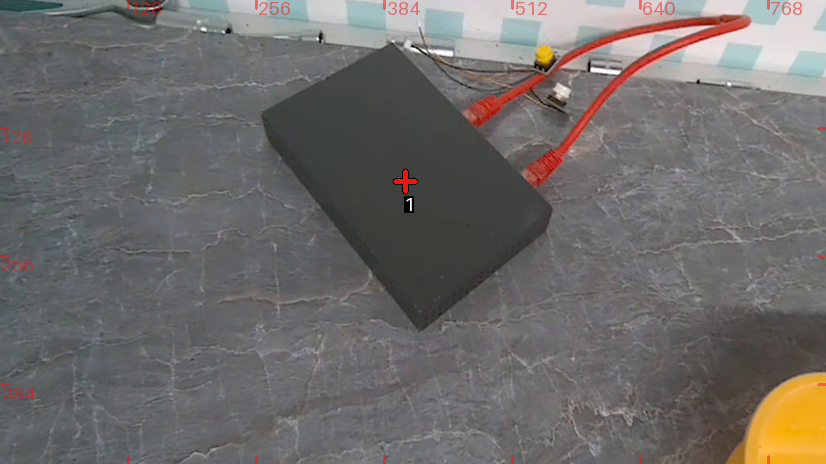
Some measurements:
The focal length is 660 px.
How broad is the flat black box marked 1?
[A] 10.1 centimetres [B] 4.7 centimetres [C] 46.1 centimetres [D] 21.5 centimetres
[A] 10.1 centimetres

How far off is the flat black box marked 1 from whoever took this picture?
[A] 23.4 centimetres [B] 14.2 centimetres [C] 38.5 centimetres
[C] 38.5 centimetres

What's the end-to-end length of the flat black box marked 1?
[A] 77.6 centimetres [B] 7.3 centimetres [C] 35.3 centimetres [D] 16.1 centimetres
[D] 16.1 centimetres

